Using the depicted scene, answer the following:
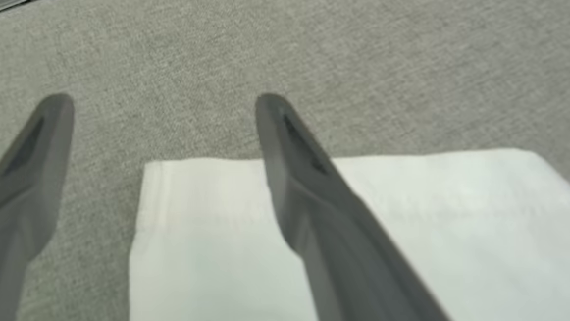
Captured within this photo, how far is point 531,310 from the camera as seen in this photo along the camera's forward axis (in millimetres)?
154

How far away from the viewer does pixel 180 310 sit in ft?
0.45

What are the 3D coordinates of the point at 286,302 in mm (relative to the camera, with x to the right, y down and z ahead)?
(0, 39, 144)

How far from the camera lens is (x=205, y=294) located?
14.0cm

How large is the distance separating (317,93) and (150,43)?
0.06 meters

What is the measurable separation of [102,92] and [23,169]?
0.298 ft

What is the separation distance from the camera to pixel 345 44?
0.607 feet

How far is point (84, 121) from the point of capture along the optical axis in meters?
0.16

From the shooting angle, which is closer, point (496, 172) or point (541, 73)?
point (496, 172)

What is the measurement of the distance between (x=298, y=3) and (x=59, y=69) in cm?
9.8

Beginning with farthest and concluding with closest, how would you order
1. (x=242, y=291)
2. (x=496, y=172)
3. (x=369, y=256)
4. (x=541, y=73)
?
(x=541, y=73)
(x=496, y=172)
(x=242, y=291)
(x=369, y=256)

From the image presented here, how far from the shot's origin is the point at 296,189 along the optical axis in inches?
3.30

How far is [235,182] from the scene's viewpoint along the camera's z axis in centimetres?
15.4

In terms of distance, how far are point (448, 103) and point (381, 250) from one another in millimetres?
117

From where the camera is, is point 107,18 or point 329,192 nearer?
point 329,192

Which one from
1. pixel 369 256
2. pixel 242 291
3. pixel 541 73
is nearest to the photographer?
pixel 369 256

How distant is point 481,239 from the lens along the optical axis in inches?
6.29

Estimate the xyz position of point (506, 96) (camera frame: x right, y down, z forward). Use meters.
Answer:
(0.076, -0.023, 0.185)

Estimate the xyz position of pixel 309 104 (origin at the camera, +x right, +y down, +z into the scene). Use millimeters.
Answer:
(8, -19, 171)

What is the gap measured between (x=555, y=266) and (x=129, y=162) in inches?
5.02

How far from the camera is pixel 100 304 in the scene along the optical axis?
5.31 inches

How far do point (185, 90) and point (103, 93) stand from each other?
30 millimetres

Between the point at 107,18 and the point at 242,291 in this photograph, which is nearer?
the point at 242,291
